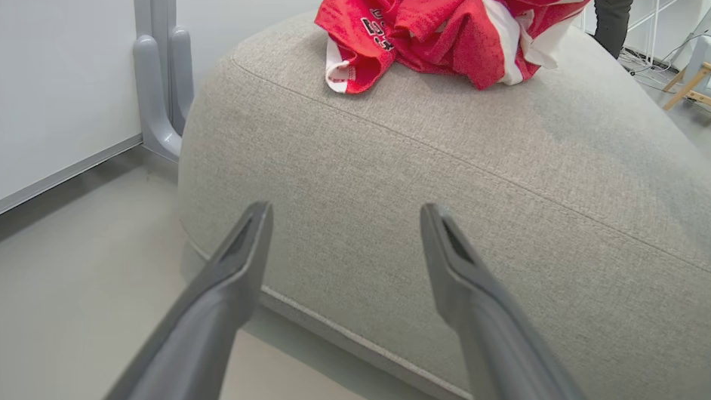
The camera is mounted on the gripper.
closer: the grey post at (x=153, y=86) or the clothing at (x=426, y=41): the clothing
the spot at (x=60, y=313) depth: 41.0 cm
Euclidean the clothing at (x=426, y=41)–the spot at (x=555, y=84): 16.2 cm
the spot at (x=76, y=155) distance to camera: 48.5 cm
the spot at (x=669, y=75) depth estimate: 303.0 cm
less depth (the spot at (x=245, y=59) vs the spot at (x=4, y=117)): the spot at (x=245, y=59)
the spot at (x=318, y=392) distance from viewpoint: 43.3 cm
